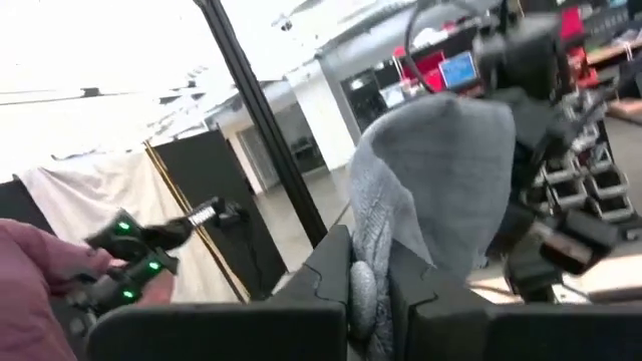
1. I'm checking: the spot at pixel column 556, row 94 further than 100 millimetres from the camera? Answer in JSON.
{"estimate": true}
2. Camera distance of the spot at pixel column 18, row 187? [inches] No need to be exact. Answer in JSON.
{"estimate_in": 61}
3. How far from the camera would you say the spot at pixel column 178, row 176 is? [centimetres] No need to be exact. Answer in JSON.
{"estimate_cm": 243}
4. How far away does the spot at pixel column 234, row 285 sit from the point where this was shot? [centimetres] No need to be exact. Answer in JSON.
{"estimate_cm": 264}
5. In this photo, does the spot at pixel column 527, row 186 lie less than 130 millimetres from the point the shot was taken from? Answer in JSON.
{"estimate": false}
